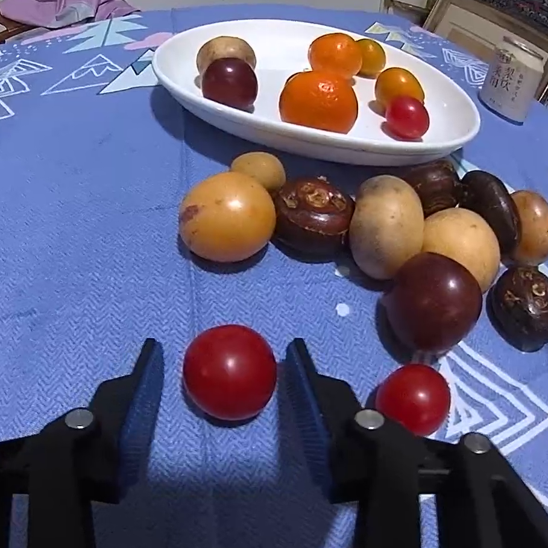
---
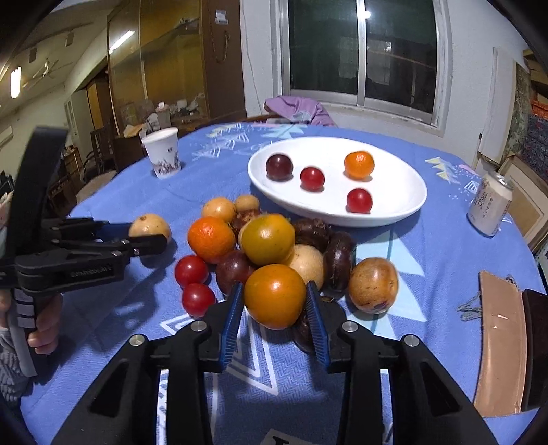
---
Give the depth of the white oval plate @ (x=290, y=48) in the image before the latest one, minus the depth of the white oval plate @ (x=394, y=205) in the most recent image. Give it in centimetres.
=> 8.2 cm
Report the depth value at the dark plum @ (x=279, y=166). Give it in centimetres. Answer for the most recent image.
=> 27.4 cm
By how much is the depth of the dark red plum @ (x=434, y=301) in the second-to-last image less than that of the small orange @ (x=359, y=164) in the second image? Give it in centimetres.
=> 16.1 cm
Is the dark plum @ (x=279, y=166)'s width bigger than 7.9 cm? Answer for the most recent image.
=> No
